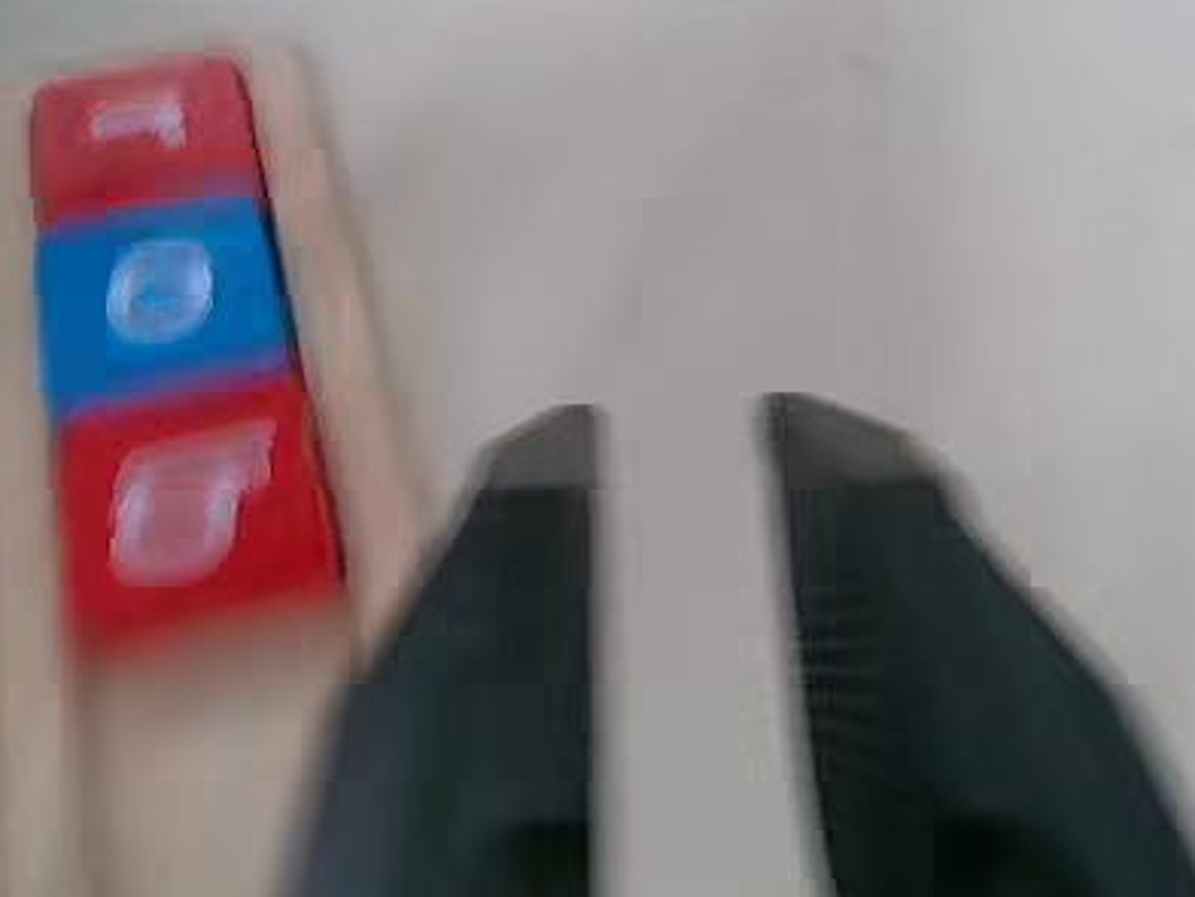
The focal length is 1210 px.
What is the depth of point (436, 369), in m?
0.160
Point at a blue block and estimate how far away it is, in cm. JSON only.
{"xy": [159, 296], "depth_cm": 15.3}
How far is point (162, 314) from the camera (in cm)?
15.1
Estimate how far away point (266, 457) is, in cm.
14.1
